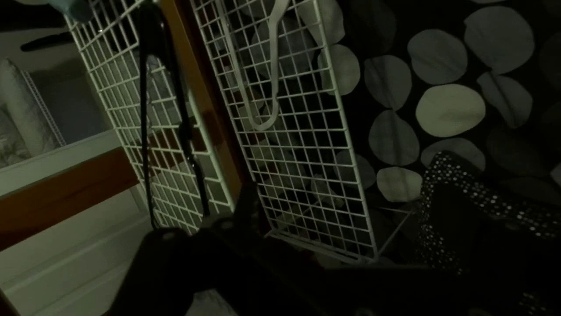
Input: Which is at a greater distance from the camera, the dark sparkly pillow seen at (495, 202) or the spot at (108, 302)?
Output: the spot at (108, 302)
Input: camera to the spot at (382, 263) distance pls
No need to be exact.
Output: 61 centimeters
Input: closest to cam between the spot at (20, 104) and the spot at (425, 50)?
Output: the spot at (425, 50)
